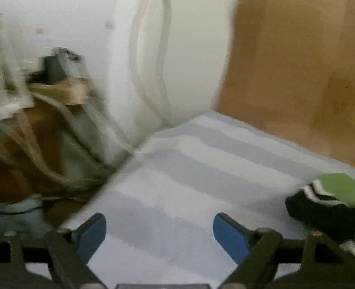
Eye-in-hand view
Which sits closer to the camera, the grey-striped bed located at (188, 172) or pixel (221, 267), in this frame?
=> pixel (221, 267)
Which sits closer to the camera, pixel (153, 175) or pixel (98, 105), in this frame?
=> pixel (153, 175)
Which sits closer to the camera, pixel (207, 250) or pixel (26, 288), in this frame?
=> pixel (26, 288)
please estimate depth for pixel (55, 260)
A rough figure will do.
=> approximately 7 cm
